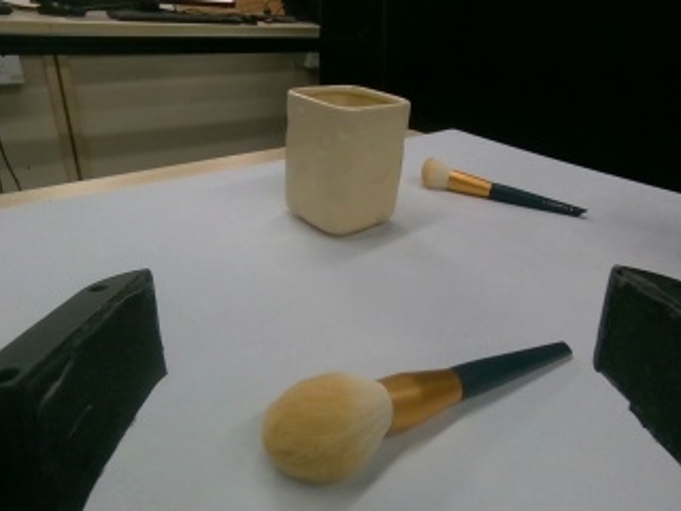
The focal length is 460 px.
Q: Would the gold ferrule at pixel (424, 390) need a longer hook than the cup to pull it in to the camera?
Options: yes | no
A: no
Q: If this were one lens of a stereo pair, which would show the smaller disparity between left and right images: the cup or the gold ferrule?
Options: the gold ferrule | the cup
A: the cup
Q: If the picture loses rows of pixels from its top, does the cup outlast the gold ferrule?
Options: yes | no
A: no
